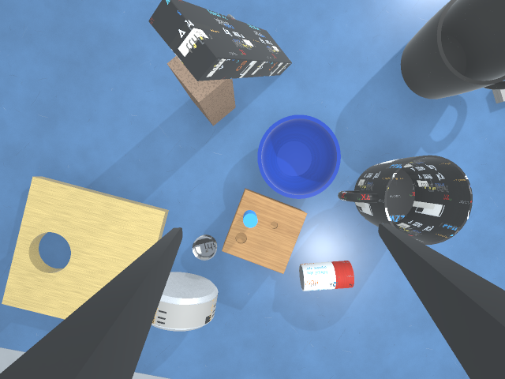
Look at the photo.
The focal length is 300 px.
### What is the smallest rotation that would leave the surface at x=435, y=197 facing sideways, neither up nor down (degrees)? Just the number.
3

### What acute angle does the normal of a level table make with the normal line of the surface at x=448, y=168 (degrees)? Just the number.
89

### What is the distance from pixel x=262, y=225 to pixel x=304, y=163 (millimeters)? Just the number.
101

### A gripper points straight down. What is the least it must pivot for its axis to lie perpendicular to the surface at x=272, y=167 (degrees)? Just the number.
45

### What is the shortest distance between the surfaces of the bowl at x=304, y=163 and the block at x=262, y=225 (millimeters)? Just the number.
9

